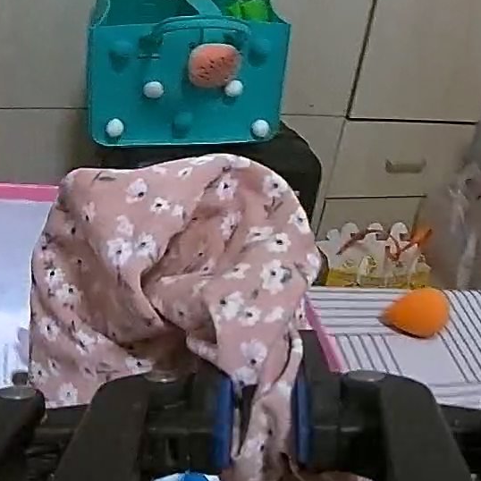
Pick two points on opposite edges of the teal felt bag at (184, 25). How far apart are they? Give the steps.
Physical span ~ 29.1 cm
Opposite edges: (88, 25), (289, 25)
Span in pixels = 289 - 88 = 201 px
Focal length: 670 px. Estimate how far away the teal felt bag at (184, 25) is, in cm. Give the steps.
Depth = focal length * physical span / span in pixels = 670 * 29.1 / 201 = 97.0 cm
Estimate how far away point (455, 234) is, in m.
1.40
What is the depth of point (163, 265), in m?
0.13
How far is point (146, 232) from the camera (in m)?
0.13
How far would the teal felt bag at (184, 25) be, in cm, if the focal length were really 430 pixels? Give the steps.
Depth = focal length * physical span / span in pixels = 430 * 29.1 / 201 = 62.3 cm
